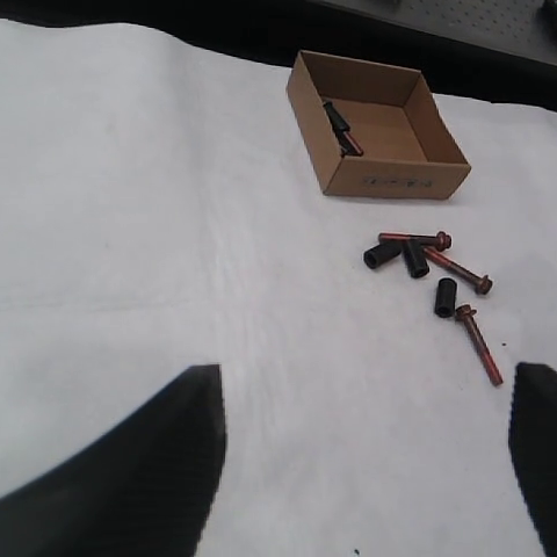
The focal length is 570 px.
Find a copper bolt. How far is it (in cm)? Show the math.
Pixel: (465, 312)
Edge pixels: (460, 306), (503, 380)
Span in the image = sqrt((503 - 460)^2 + (380 - 306)^2) = 86 px
Actual span: about 7.4 cm
Depth = focal length * actual span / span in the image = 570 * 7.4 / 86 = 49.0 cm
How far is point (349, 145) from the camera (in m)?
0.601
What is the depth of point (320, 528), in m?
0.375
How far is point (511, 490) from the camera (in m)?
0.450
